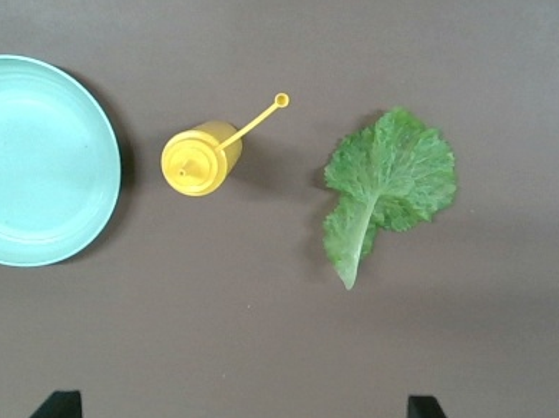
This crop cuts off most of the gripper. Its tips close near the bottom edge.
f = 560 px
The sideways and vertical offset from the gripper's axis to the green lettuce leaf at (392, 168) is 11.3cm to the right and 5.3cm up.
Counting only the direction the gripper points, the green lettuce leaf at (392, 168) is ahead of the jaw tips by 36.3cm.
